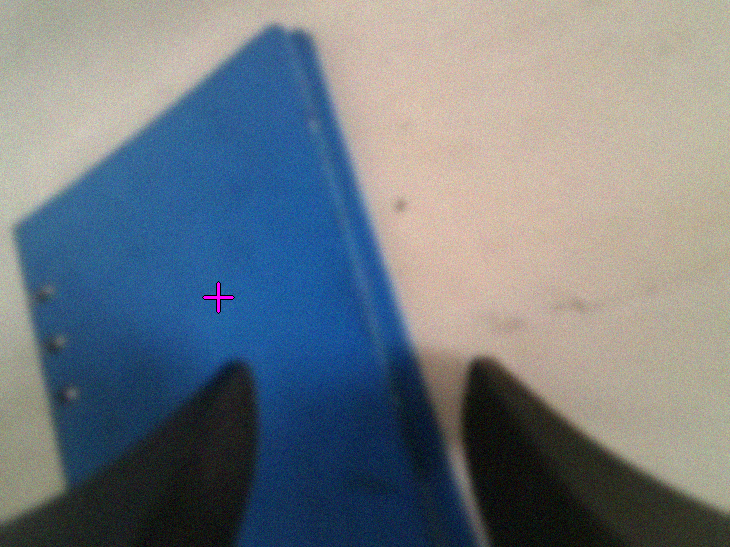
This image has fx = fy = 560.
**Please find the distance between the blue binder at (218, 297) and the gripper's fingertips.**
Roughly 0.065 m

